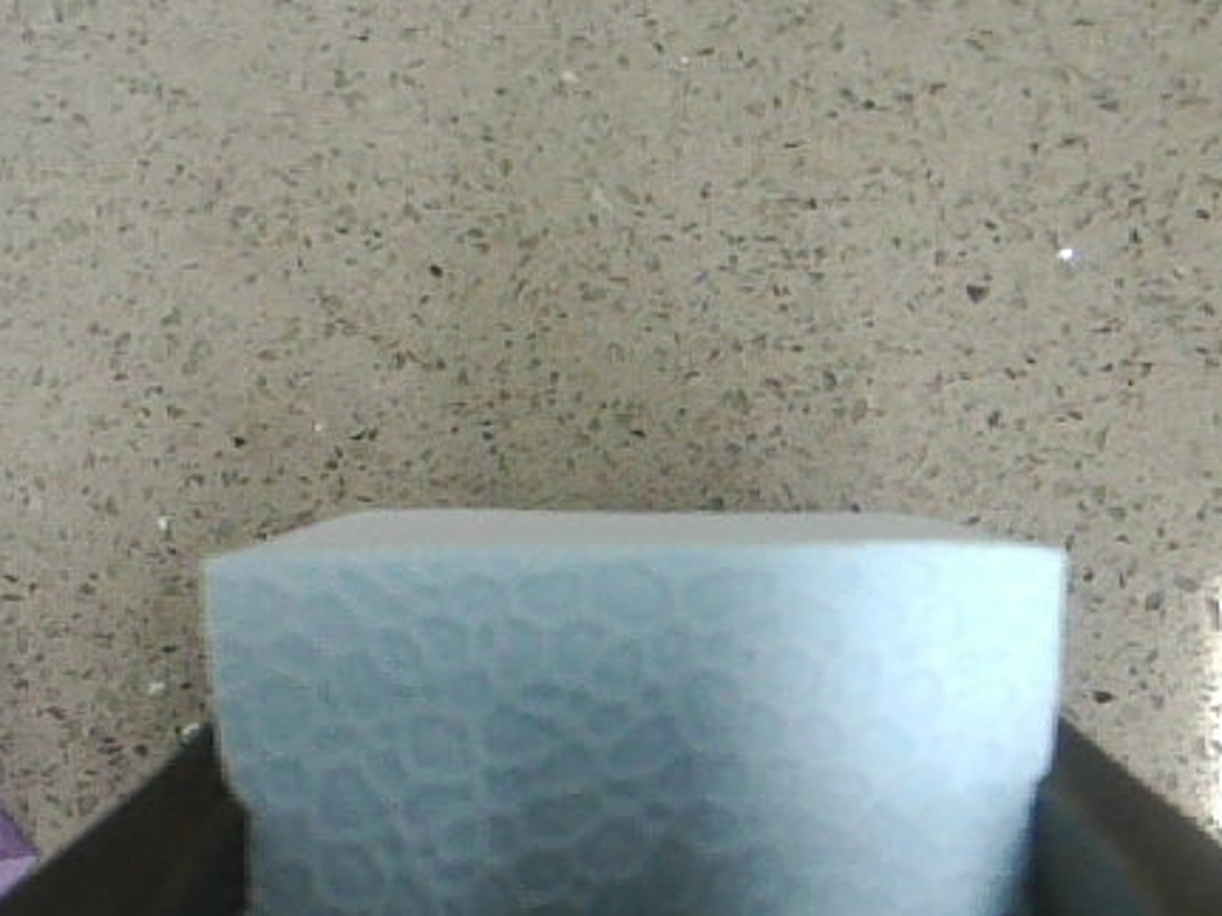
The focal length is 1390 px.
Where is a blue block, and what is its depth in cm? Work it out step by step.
Pixel: (645, 806)
Endpoints: (250, 857), (1024, 857)
Size in the image = 1024 − 250 = 774 px
Actual size ≈ 5.3 cm
Distance = focal length × actual size ÷ size in the image = 1390 × 5.3 ÷ 774 = 9.5 cm
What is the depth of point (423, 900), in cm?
9.4
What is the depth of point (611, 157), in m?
0.246
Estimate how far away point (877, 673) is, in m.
0.095
